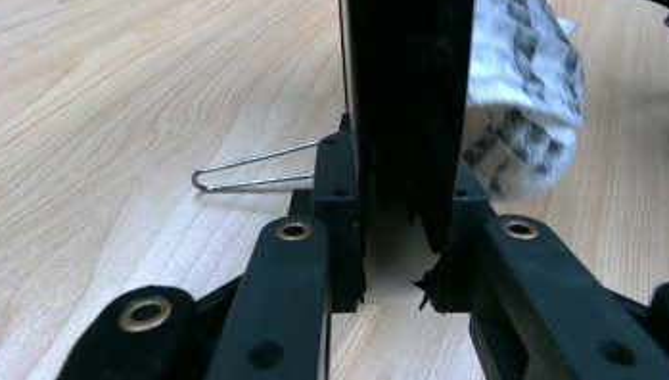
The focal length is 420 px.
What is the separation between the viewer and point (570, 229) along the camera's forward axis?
20.5 centimetres

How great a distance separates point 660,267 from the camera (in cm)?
19.6

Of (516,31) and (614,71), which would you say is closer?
(516,31)

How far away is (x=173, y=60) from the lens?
257mm

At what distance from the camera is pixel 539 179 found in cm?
15.0

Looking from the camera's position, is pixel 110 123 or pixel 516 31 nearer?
pixel 516 31

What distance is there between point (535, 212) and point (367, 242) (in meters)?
0.157

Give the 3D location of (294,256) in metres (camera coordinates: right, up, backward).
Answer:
(-0.007, -0.011, -0.071)

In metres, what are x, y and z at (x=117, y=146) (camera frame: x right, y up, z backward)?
(-0.106, 0.021, -0.208)

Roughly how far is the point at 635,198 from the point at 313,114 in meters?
0.187

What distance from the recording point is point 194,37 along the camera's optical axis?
0.276 meters

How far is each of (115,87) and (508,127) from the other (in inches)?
8.20

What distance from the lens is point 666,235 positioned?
0.209 meters

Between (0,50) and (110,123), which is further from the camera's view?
(0,50)

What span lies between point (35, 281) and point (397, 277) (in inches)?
5.72

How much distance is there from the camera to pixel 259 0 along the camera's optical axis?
12.49 inches

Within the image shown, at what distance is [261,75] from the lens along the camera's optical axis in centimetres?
25.8

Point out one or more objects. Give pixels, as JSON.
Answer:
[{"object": "bent wire clip", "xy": [242, 183]}]
